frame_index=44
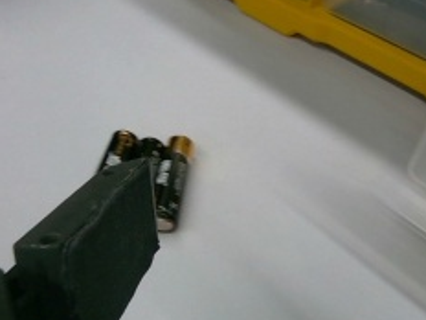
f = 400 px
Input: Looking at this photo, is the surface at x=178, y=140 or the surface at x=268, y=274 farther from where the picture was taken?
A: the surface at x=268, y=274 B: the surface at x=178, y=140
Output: B
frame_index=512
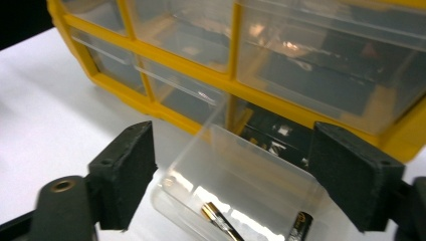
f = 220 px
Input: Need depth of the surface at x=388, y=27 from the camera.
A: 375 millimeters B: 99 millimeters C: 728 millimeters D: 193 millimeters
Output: B
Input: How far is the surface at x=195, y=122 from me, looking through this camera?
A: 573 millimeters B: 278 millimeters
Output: B
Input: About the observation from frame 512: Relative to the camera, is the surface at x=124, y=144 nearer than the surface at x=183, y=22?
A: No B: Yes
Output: B
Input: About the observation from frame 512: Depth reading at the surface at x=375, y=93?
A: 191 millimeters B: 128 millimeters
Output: B
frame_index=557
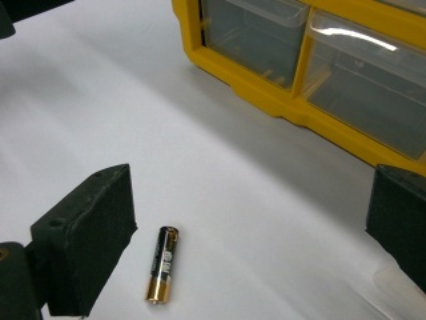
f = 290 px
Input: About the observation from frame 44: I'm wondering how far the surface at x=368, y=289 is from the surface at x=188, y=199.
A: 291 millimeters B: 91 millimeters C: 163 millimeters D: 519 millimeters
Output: B
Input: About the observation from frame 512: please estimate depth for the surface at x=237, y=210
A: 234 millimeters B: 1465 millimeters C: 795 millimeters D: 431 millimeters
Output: A
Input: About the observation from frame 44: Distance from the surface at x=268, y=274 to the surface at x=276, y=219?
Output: 28 millimeters
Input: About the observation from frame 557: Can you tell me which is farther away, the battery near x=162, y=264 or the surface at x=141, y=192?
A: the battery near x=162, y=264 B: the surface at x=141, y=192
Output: B
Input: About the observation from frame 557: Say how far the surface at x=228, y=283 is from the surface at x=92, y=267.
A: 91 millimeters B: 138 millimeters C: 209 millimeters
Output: B
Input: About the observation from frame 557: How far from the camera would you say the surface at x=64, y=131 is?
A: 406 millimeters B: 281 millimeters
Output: B
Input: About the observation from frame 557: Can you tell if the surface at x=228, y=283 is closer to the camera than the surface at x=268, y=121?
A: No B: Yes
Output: B
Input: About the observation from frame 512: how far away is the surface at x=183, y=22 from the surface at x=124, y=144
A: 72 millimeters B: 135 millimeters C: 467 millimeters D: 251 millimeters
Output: B
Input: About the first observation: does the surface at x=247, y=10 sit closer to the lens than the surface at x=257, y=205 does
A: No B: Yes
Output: A
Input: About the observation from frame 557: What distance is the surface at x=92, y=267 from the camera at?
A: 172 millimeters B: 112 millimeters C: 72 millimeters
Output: C
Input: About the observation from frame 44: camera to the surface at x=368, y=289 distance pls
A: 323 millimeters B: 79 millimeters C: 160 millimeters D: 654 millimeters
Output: C
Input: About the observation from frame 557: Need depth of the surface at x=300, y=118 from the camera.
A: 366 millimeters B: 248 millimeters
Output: B
